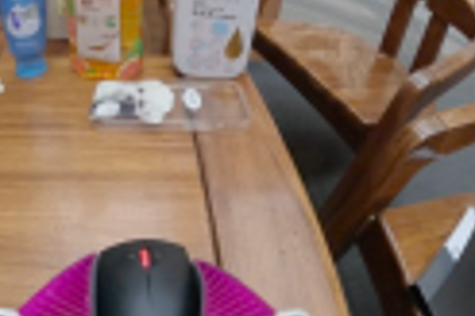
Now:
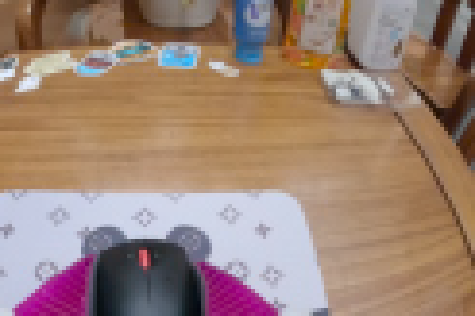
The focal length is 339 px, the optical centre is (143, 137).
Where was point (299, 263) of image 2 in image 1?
out of view
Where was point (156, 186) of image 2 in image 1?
out of view
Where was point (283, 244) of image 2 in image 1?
out of view
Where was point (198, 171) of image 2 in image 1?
out of view
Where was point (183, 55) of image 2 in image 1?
out of view
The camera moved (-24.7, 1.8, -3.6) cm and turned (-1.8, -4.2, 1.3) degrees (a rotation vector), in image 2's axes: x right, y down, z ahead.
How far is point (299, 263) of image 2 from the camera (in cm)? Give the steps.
Match in image 1: out of view, so can't triangulate
Depth ≈ 21.1 cm
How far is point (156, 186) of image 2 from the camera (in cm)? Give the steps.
Match in image 1: out of view, so can't triangulate
Depth ≈ 27.4 cm
